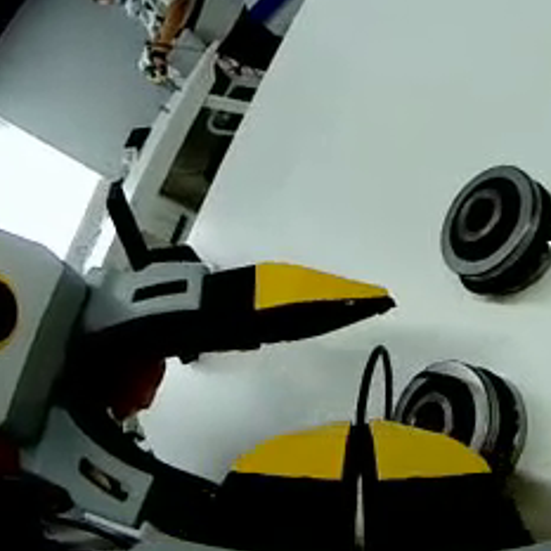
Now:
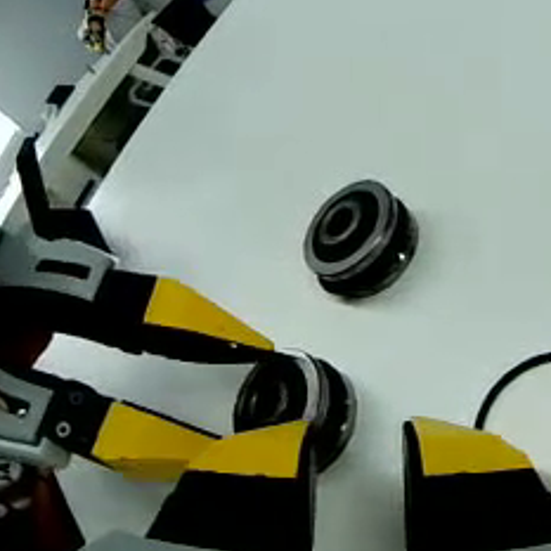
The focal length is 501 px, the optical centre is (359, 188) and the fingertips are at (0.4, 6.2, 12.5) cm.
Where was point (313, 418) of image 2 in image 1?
[486, 433]
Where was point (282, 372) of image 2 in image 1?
[443, 387]
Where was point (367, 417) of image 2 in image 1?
[538, 425]
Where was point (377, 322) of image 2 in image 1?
[536, 319]
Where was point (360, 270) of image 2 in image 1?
[511, 264]
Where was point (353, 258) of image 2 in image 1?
[501, 253]
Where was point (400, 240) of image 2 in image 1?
[548, 225]
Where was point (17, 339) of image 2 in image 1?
[129, 381]
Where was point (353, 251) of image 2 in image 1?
[500, 245]
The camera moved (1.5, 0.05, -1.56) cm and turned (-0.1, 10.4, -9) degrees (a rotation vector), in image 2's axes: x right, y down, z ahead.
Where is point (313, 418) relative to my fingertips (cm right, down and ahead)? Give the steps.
In image 1: (486, 433)
Lens distortion: too large to triangulate
Estimated depth: about 14.0 cm
Right of the camera: about -1.4 cm
Down from the camera: about 7.0 cm
From the fingertips = (right, down, depth) - fingertips = (-1.4, 7.0, 14.0) - (0.4, 6.2, 12.5) = (-1.8, 0.8, 1.5) cm
Between the fingers? maybe
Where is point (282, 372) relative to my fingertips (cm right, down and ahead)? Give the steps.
In image 1: (443, 387)
Lens distortion: too large to triangulate
Estimated depth: about 15.6 cm
Right of the camera: about -2.5 cm
Down from the camera: about 6.1 cm
From the fingertips = (right, down, depth) - fingertips = (-2.5, 6.1, 15.6) - (0.4, 6.2, 12.5) = (-2.9, -0.1, 3.1) cm
Between the fingers? no
